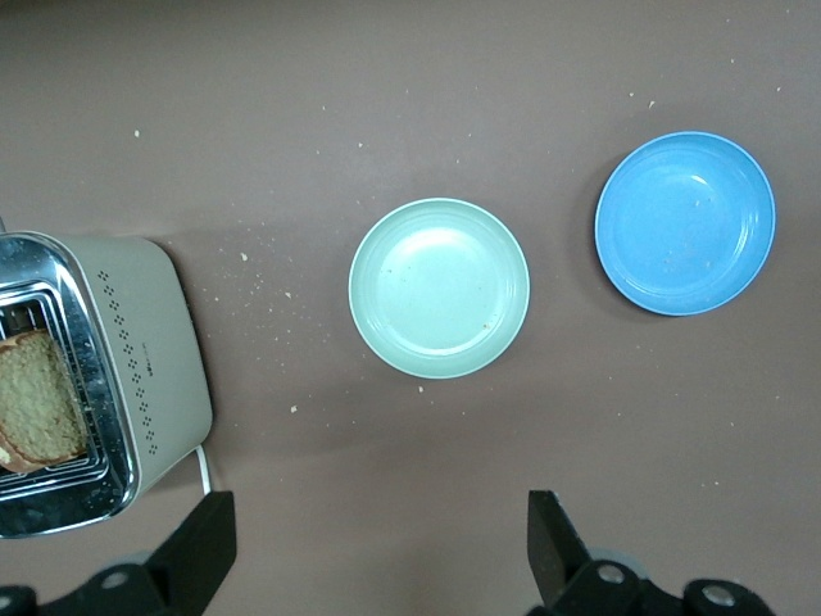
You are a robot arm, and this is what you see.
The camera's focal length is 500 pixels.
Operator: If a left-to-right scan line sweeps across the photo, does it pass the gripper before or after the toaster?
Robot: after
Operator: Relative to the gripper in the camera image, which side does the toaster leave unoccupied, right or left?
Robot: right
